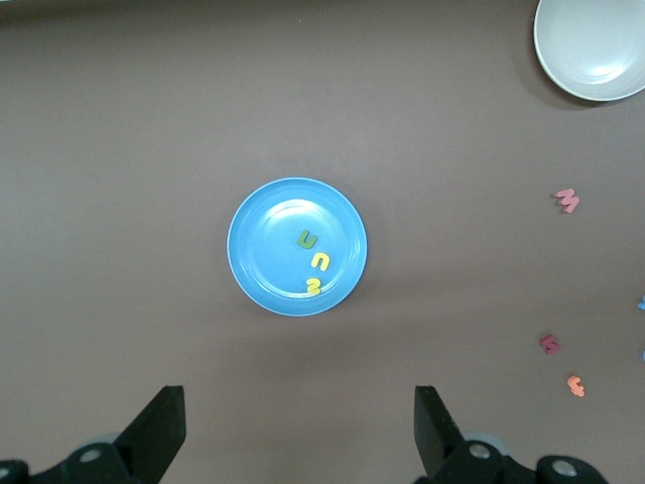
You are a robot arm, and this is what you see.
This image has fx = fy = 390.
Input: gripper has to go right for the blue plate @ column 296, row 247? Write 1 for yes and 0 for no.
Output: 0
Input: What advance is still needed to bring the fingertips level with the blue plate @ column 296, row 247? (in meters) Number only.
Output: 0.412
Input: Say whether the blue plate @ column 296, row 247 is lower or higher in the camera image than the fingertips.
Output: higher
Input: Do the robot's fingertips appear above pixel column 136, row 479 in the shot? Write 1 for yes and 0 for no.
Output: 1
